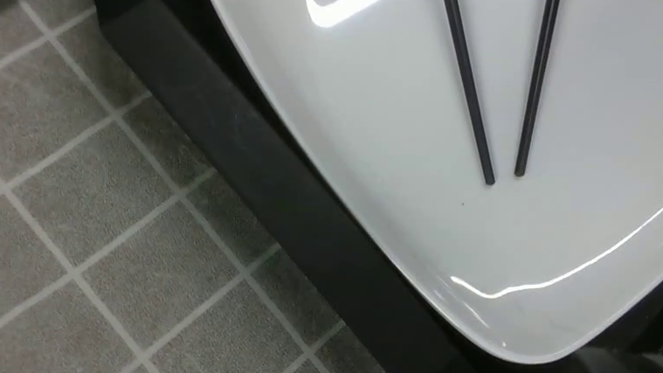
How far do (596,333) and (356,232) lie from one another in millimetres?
105

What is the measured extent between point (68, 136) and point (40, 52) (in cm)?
3.4

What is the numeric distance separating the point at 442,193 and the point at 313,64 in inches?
2.94

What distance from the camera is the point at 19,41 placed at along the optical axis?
0.980 feet

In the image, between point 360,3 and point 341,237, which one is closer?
point 341,237

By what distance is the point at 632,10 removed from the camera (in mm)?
374

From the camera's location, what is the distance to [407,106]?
32.9 cm

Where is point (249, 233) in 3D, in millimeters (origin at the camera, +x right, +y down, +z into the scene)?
(-32, 18, 305)

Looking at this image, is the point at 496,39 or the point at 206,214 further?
the point at 496,39

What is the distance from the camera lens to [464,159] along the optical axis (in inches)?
13.00

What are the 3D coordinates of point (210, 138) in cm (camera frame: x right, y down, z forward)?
(-4.3, -1.7, 28.0)

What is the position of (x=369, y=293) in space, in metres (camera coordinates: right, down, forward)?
(0.014, 0.038, 0.282)

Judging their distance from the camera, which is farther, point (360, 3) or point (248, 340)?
point (360, 3)

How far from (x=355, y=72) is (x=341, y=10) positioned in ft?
0.090

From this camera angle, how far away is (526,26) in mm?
356

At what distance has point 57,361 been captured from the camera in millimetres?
273

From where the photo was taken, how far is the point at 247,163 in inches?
11.07

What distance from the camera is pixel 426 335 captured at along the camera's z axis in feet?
0.929

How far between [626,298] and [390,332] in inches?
4.16

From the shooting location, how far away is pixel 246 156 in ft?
0.924

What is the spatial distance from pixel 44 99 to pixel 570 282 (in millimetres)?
219
